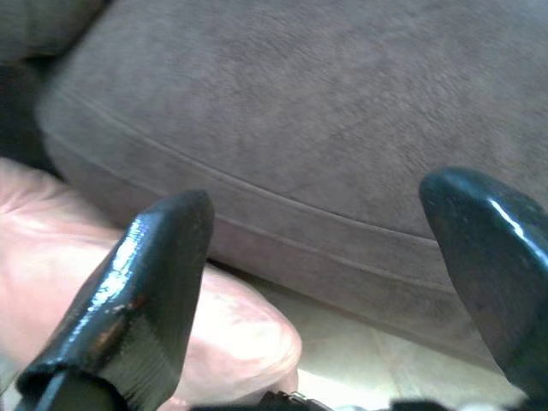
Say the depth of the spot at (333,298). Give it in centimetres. 28.4
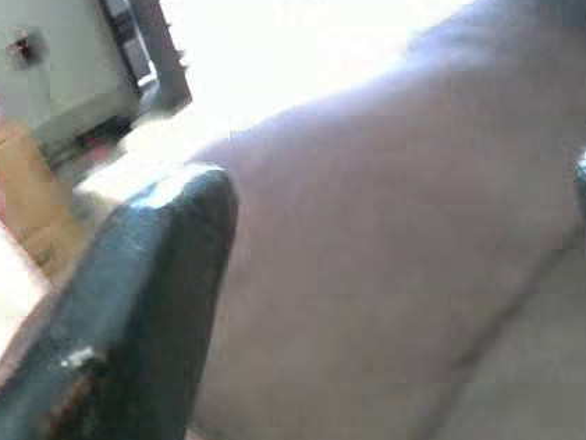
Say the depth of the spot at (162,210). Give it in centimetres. 7.5
